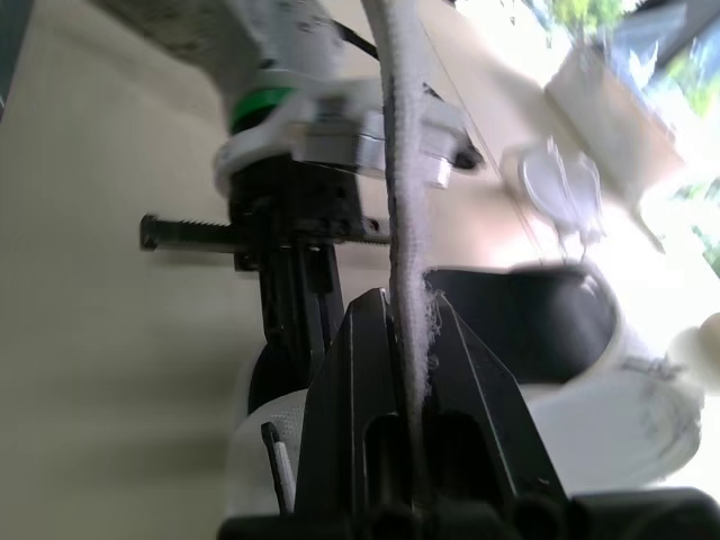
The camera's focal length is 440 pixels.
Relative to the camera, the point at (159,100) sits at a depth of 257mm.
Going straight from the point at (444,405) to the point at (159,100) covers 264mm.
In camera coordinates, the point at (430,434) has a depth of 64mm.
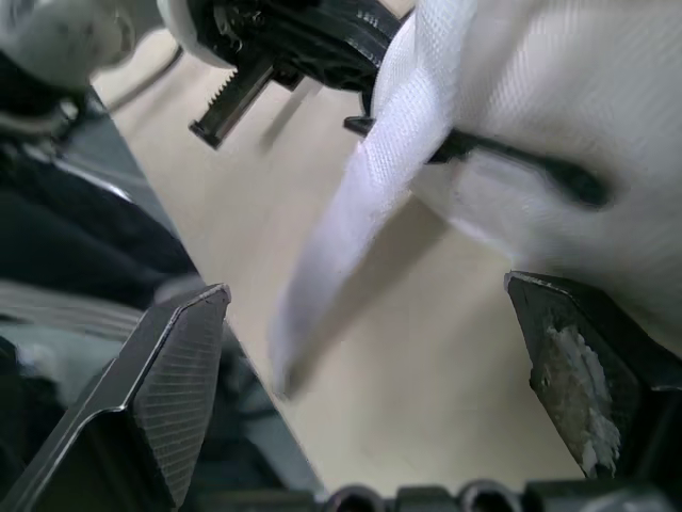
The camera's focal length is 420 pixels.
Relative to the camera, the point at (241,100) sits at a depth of 166mm.
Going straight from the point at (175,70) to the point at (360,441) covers 273mm.
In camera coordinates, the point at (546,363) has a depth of 81mm.
